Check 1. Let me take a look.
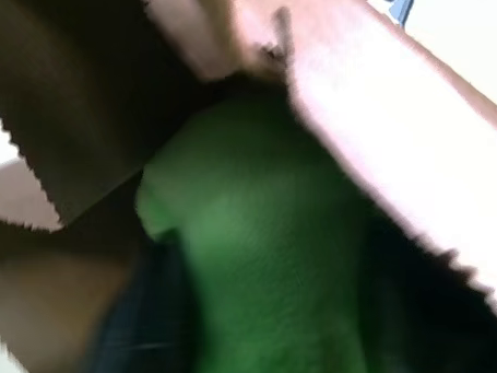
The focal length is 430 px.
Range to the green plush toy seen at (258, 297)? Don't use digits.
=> Three inches.
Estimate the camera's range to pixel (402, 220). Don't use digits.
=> Three inches.
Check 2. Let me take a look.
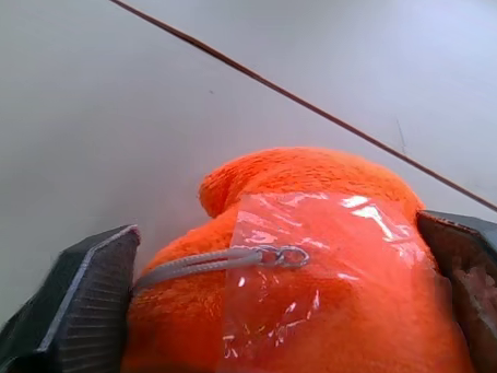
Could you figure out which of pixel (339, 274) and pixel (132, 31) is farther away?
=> Pixel (132, 31).
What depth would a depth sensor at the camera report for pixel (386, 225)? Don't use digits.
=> Four inches.
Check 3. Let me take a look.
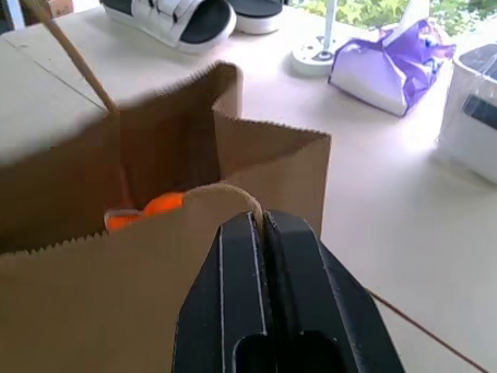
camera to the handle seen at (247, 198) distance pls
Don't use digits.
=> Four inches.
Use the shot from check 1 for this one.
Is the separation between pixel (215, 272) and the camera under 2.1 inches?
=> Nope.
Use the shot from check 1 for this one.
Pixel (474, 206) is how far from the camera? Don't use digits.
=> Three inches.
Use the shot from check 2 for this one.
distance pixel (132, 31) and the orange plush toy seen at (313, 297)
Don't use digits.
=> Five inches.
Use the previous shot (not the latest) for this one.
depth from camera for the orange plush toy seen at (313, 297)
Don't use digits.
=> Three inches.
